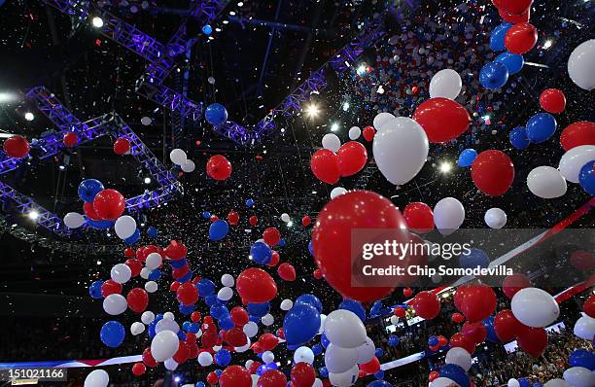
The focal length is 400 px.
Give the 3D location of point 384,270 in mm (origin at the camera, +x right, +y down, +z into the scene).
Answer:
(469, 416, 2164)

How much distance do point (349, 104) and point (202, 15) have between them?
102 inches

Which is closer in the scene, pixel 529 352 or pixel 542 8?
pixel 529 352

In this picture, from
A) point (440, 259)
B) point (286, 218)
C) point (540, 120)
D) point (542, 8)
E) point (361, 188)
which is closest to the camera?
point (540, 120)

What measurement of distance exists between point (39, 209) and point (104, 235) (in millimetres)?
1499

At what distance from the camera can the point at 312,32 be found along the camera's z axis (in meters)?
5.32

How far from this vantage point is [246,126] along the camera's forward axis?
6.21 m

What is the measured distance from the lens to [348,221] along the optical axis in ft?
6.52

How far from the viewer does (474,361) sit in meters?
10.5

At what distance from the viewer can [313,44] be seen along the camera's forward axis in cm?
545

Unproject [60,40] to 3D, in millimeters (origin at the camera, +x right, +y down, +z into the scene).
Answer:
(-2900, -1876, 4922)

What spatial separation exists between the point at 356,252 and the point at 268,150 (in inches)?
203

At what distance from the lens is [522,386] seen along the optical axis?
157 inches

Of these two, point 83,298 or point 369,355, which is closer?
point 369,355

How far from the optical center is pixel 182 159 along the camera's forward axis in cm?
472

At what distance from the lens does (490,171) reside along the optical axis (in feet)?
9.39

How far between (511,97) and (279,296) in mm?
9200

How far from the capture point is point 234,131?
6070 mm

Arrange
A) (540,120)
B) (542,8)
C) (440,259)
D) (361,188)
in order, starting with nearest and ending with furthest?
(540,120), (542,8), (361,188), (440,259)

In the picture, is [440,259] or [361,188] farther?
[440,259]

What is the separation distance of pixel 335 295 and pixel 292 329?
32.0ft

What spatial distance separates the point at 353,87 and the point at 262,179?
2.82m

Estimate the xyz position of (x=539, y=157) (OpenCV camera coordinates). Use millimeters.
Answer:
(4089, -617, 6801)
